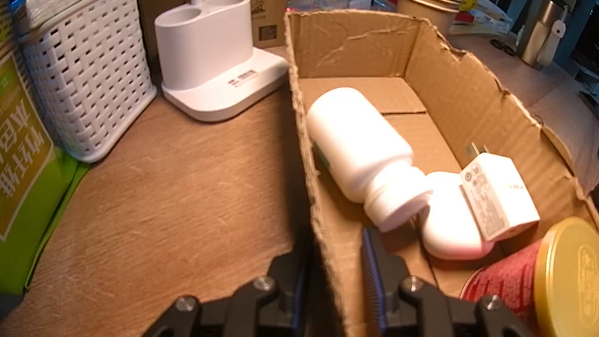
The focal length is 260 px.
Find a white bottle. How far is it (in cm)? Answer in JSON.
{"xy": [368, 159], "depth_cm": 11.7}
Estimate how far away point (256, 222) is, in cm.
13.4
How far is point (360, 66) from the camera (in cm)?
22.2
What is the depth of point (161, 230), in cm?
12.0
